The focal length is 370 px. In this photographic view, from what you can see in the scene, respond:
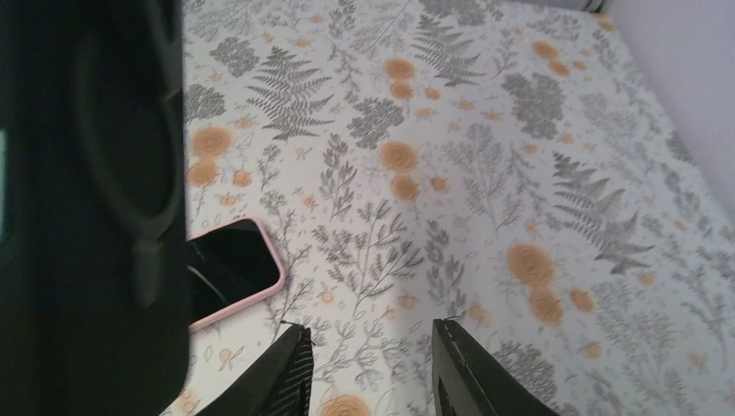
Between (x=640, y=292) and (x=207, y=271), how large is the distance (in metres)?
0.401

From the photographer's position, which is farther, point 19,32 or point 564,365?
point 564,365

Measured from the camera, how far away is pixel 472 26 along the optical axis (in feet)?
1.821

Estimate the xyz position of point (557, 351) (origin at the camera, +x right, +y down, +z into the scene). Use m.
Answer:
(0.162, 0.120, 0.317)

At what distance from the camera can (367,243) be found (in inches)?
13.62

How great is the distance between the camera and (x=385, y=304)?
31.8cm

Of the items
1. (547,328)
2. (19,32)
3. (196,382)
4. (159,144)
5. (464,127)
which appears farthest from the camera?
(464,127)

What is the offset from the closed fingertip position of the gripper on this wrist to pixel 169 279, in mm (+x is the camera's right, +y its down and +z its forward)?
(-61, -14, 14)

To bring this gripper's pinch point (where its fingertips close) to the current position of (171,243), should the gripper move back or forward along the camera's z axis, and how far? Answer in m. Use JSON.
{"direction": "forward", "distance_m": 0.019}

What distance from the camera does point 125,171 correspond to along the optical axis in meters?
0.090

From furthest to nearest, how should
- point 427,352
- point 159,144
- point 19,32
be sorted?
point 427,352 → point 159,144 → point 19,32

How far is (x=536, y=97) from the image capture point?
19.32 inches

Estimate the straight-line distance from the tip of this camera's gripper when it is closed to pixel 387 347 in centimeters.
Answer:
21.9

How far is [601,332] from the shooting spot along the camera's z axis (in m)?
0.332

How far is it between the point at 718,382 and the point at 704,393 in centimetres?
2.1

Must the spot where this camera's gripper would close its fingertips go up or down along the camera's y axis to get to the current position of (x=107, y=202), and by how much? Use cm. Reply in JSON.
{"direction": "up", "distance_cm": 3.6}

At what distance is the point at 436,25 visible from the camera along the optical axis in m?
0.543

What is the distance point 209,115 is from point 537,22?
51.9 cm

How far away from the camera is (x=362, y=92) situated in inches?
17.70

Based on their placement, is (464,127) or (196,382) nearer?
(196,382)

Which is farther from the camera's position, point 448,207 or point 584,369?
point 448,207

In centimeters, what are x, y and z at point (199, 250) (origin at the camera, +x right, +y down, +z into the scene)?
(-14.1, 3.2, 30.9)

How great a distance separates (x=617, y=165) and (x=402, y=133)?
265 mm

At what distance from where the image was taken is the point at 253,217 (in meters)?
0.339

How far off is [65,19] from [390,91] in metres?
0.407

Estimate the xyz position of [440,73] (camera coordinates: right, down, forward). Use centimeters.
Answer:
(9.4, -18.2, 48.9)

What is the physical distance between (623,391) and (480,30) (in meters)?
0.488
